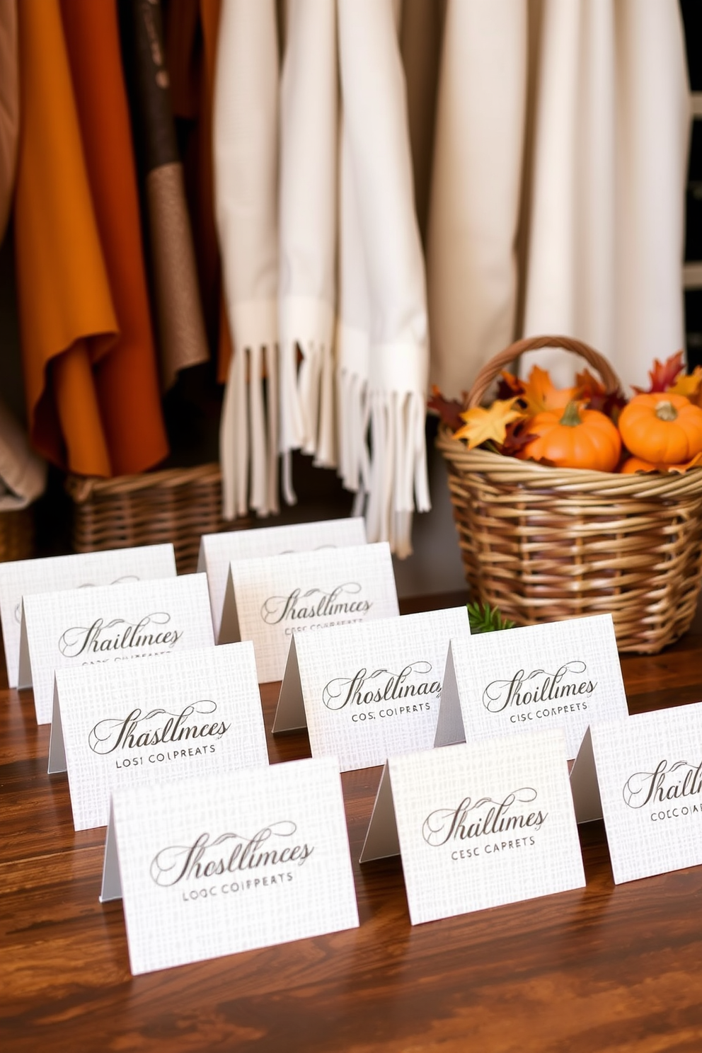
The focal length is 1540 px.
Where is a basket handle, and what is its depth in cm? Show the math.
Location: (535, 345)
Opposite edges: (480, 371), (605, 358)
Apparent size = sqrt((605 - 480)^2 + (371 - 358)^2) = 126 px
Actual size ≈ 7.9 cm
Depth = focal length * actual size / apparent size = 1540 * 7.9 / 126 = 96.6 cm
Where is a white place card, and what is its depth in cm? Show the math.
Location: (231, 861)
Opposite edges: (102, 893), (347, 834)
Apparent size = sqrt((347 - 102)^2 + (893 - 834)^2) = 252 px
Actual size ≈ 11.0 cm
Depth = focal length * actual size / apparent size = 1540 * 11.0 / 252 = 67.2 cm
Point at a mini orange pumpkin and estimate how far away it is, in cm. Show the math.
Location: (574, 439)
Opposite edges: (526, 429), (621, 446)
Apparent size = sqrt((621 - 526)^2 + (446 - 429)^2) = 97 px
Actual size ≈ 5.8 cm
Depth = focal length * actual size / apparent size = 1540 * 5.8 / 97 = 92.1 cm
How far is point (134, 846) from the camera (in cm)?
66.5
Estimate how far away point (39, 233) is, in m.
1.008
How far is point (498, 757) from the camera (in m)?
0.704
